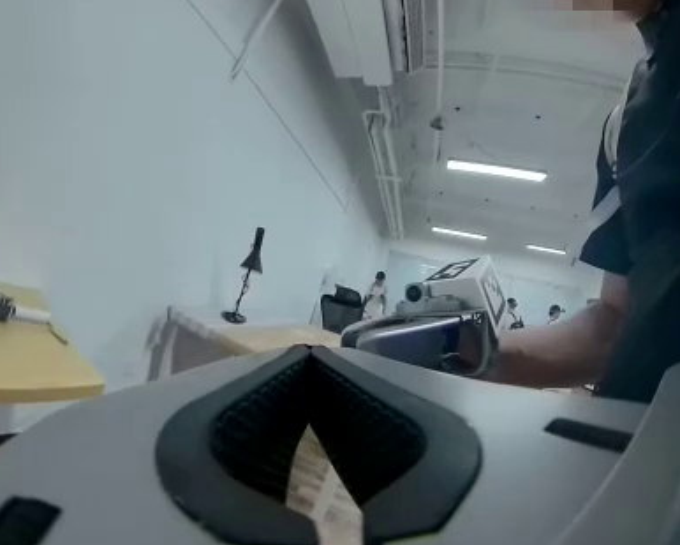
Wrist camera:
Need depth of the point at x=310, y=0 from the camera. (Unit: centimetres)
Around 121.8 cm.

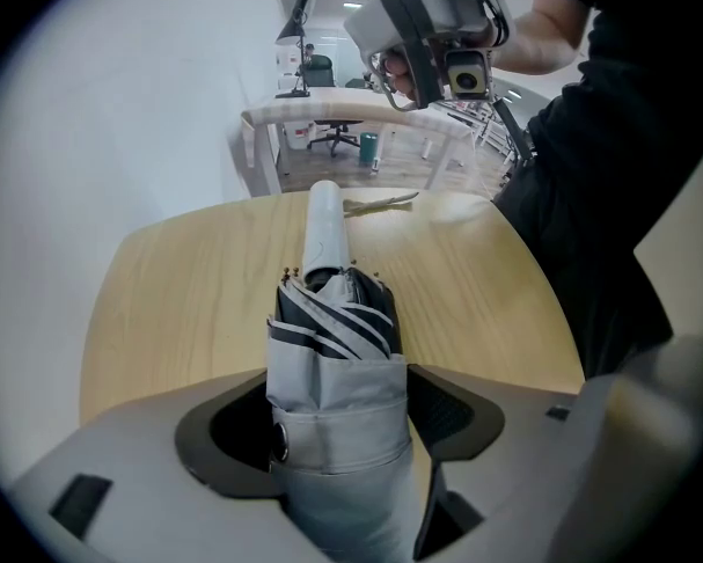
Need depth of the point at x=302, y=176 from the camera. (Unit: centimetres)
Around 140.0 cm.

